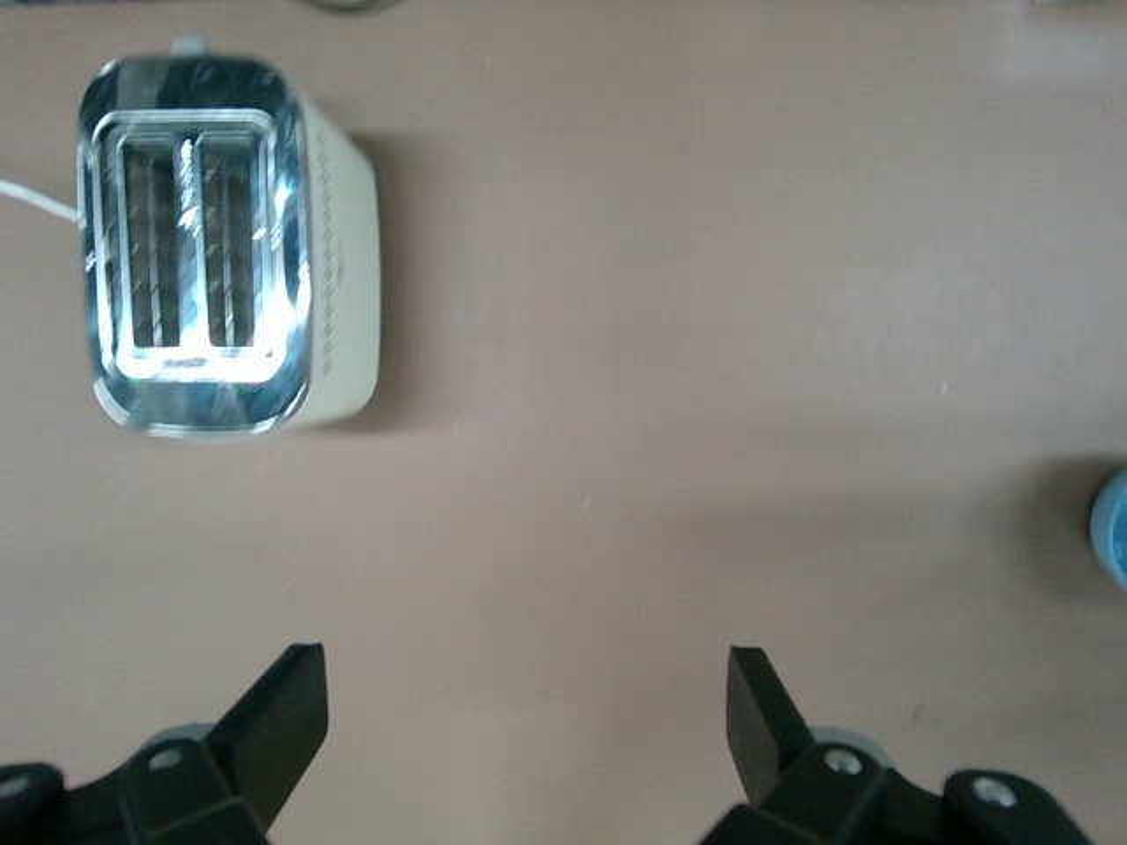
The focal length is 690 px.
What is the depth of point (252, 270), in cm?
48.4
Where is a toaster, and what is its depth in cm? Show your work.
Position in the image: (229, 219)
Edges: (219, 55), (239, 435)
Apparent size = sqrt((239 - 219)**2 + (435 - 55)**2) = 381 px
Actual size ~ 24.4 cm
Depth = focal length * actual size / apparent size = 690 * 24.4 / 381 = 44.2 cm
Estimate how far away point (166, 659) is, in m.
0.651
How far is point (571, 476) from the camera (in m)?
0.627
